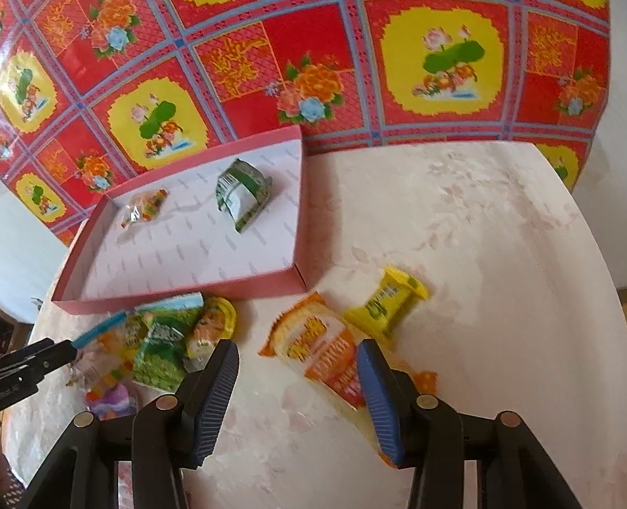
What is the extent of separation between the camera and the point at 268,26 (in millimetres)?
186

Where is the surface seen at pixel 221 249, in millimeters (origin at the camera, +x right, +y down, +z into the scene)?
(-76, -5, 235)

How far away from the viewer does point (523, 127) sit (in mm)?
232

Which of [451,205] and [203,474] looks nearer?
[203,474]

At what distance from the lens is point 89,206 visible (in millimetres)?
351

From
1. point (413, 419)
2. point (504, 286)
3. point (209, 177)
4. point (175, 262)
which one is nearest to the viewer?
point (413, 419)

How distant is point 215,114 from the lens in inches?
10.09

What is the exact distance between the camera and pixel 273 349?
0.16 meters

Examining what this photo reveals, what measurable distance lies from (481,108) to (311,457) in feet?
1.04

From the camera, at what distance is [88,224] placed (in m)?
0.29

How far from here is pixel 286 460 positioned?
0.430 ft

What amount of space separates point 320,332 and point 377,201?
12.3 centimetres

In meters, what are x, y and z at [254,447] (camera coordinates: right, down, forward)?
(-0.032, 0.110, 0.138)

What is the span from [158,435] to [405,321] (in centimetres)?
14.3

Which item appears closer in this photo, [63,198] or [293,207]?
[293,207]

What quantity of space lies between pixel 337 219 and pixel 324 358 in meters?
0.12

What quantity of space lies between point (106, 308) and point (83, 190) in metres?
0.23

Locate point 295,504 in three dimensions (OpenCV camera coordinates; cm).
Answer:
(-0.8, 13.3, 11.4)

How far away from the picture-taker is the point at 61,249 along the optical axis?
0.47m

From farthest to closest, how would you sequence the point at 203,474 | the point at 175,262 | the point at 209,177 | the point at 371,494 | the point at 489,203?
the point at 209,177 > the point at 175,262 > the point at 489,203 > the point at 203,474 > the point at 371,494

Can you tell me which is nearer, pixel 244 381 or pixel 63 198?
pixel 244 381

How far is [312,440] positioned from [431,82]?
0.29 m

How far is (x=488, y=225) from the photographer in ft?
0.61
